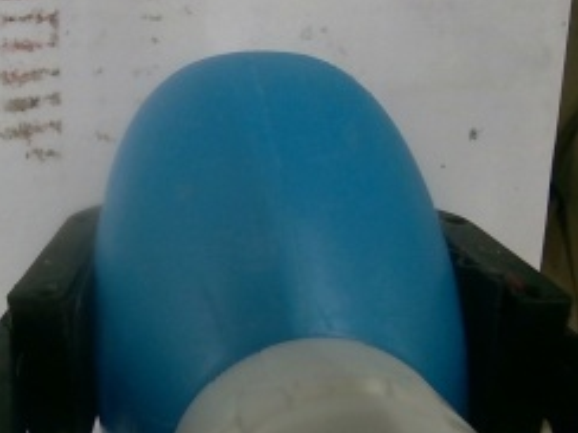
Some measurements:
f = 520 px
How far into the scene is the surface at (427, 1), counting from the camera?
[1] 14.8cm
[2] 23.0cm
[2]
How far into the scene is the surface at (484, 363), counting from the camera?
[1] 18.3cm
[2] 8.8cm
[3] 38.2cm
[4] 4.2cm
[2]
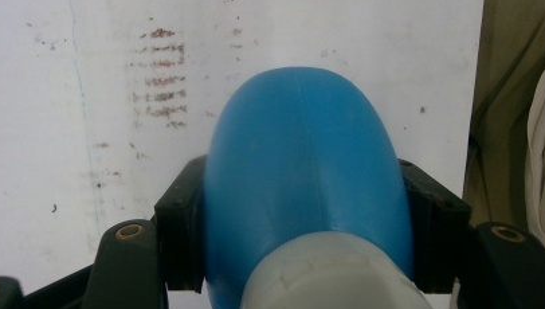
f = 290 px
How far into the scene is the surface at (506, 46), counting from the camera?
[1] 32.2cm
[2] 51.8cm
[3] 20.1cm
[1]
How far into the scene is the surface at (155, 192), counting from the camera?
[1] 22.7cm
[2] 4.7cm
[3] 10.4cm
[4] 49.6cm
[1]
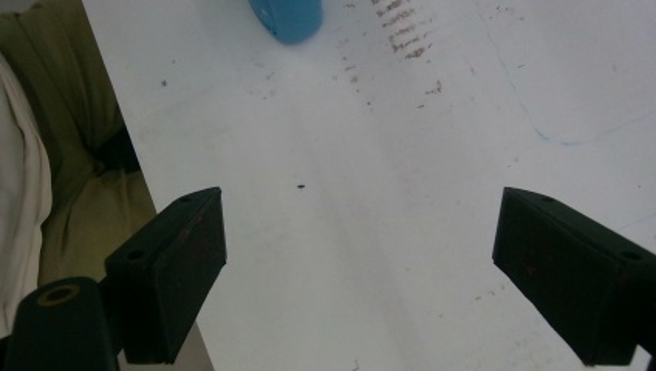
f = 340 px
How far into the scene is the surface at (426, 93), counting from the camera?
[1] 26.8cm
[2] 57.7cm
[1]
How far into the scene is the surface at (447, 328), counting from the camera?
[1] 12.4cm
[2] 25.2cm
[2]
